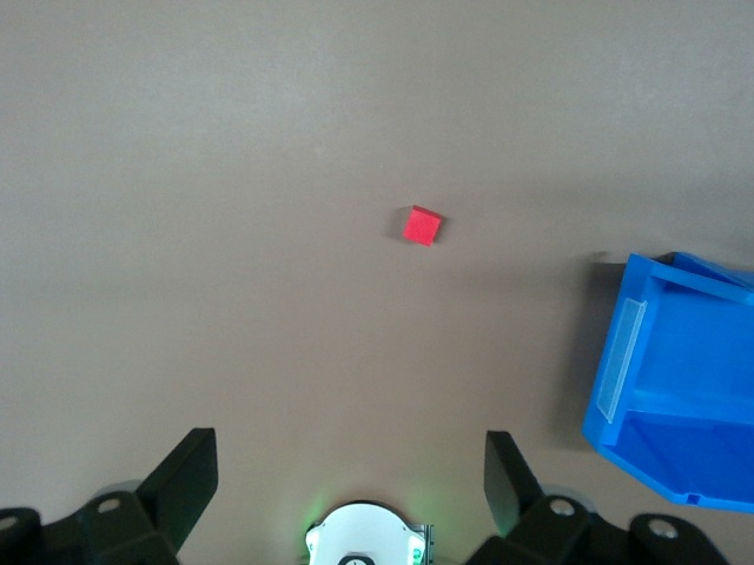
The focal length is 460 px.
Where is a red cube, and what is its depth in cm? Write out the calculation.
Position in the image: (422, 224)
Edges: (416, 241), (428, 210)
Span in pixels = sqrt((428 - 416)**2 + (241 - 210)**2) = 33 px
Real span ~ 3.8 cm
Distance from the camera = focal length * real span / span in pixels = 460 * 3.8 / 33 = 53.0 cm
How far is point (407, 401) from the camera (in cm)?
64.9
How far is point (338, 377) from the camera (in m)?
0.647
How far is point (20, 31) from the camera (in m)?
0.541
